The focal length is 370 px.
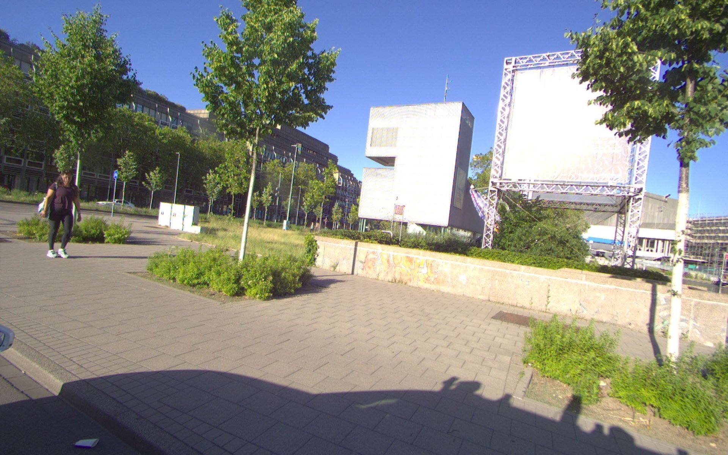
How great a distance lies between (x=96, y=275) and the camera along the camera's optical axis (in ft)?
21.5

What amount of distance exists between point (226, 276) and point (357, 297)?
2.47 metres

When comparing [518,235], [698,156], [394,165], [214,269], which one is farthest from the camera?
[394,165]

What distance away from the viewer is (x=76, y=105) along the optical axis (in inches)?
411

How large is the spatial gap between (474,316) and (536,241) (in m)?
9.24

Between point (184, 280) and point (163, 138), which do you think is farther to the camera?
point (163, 138)

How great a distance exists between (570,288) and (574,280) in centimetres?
18

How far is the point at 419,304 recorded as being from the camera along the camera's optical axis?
24.0ft

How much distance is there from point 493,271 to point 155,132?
65237 mm

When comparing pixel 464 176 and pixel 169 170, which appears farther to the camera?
pixel 169 170

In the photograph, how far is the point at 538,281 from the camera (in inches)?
327

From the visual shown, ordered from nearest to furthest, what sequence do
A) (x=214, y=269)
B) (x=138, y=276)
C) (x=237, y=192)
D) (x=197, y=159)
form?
1. (x=214, y=269)
2. (x=138, y=276)
3. (x=237, y=192)
4. (x=197, y=159)

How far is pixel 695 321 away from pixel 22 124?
6912cm

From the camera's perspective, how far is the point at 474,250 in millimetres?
14476

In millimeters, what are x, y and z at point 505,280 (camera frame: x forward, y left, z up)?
(8650, -3235, -953)

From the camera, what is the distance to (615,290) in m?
7.62

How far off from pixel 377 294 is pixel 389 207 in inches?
1146

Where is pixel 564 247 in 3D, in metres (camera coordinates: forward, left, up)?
(14.66, -7.80, -0.38)

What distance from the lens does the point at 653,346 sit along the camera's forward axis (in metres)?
6.25

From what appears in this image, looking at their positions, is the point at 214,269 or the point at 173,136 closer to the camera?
the point at 214,269

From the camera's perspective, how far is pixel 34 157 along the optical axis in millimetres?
51095

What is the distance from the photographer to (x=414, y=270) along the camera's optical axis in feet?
32.0

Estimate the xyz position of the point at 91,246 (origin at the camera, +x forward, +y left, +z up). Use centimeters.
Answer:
(1003, 734, -22)
